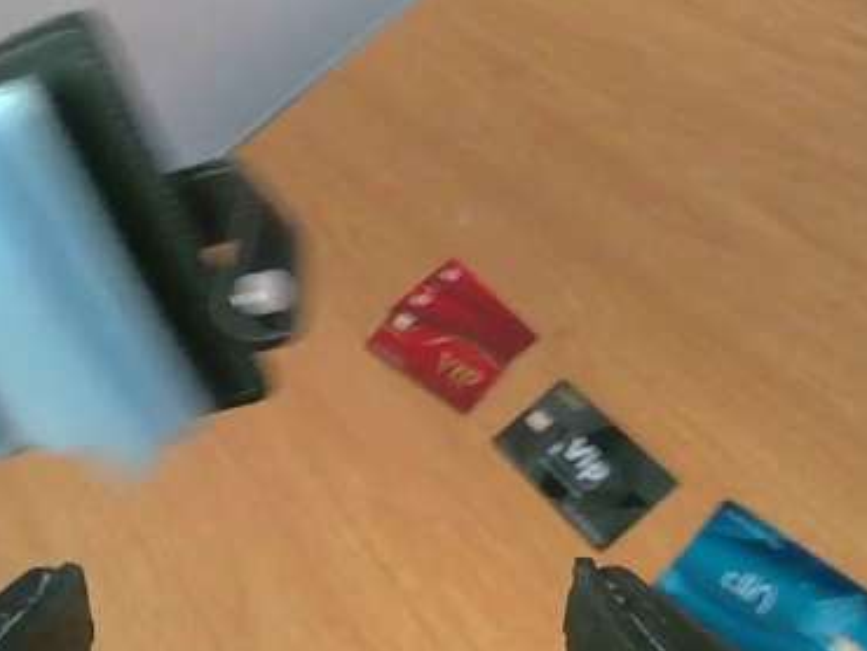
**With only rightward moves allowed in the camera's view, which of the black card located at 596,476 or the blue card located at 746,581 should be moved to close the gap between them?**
The black card.

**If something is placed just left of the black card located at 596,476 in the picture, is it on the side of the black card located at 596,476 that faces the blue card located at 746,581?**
No.

